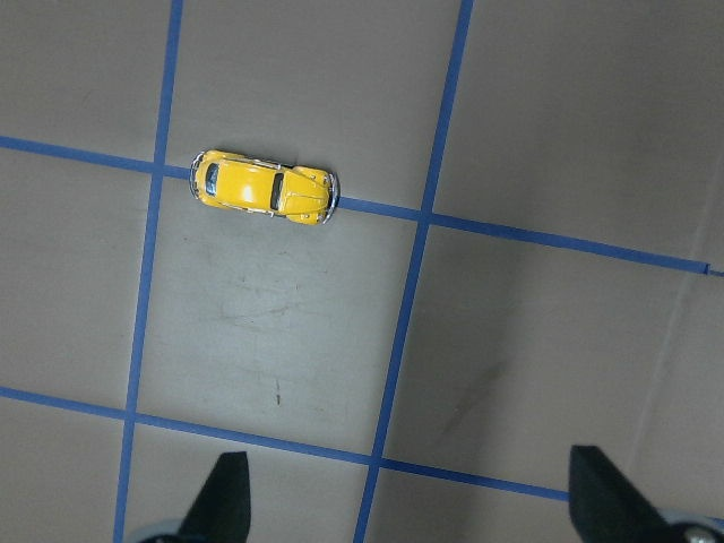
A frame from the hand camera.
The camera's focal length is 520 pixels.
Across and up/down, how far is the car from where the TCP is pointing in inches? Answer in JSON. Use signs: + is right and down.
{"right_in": -4.9, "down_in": -4.1}

